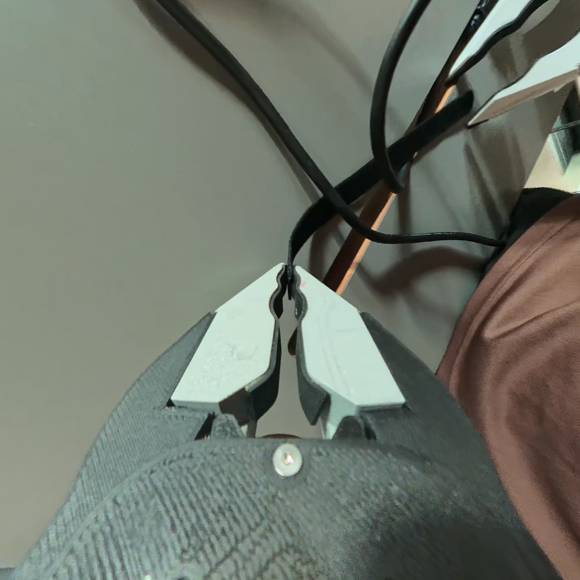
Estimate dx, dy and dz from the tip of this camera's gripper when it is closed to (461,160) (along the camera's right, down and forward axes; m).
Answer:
(0.161, -0.106, 0.076)

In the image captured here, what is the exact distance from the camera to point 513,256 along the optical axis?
243 millimetres

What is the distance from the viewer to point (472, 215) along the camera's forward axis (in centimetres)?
24.8

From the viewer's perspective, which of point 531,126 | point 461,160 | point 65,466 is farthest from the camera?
point 531,126

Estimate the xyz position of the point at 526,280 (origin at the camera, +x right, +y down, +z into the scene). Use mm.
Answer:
(216, -8, 221)

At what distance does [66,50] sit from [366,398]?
181 mm

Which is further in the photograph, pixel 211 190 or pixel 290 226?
pixel 290 226

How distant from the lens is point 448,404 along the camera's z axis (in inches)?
2.52

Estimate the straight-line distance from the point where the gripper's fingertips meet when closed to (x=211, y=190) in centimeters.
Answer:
6.2

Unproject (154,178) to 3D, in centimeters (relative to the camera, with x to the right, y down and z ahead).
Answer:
(-7.0, -5.7, 12.5)

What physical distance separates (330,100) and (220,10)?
7.5 cm

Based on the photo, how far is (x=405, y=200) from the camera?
0.672 feet

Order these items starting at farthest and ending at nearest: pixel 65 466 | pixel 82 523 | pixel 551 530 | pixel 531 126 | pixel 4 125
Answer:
pixel 531 126, pixel 551 530, pixel 65 466, pixel 4 125, pixel 82 523

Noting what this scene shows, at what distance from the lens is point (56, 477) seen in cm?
12.4

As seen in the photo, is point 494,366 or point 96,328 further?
point 494,366

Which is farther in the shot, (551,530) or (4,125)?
(551,530)

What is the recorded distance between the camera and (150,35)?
11.7 cm

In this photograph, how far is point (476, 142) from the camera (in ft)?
0.77

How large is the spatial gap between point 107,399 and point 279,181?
15.8cm

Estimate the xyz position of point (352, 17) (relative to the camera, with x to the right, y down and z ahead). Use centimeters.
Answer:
(4.2, -18.0, 16.1)

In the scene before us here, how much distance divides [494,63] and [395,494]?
1.174ft

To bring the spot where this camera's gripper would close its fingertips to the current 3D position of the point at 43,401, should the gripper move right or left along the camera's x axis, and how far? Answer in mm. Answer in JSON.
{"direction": "left", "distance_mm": 119}

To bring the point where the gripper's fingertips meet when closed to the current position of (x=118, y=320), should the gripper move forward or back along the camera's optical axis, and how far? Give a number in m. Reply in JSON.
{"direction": "back", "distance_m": 0.025}

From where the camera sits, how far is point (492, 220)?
0.26 m

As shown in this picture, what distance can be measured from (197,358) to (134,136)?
116mm

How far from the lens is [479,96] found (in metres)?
0.23

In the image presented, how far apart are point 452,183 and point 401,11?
0.441 ft
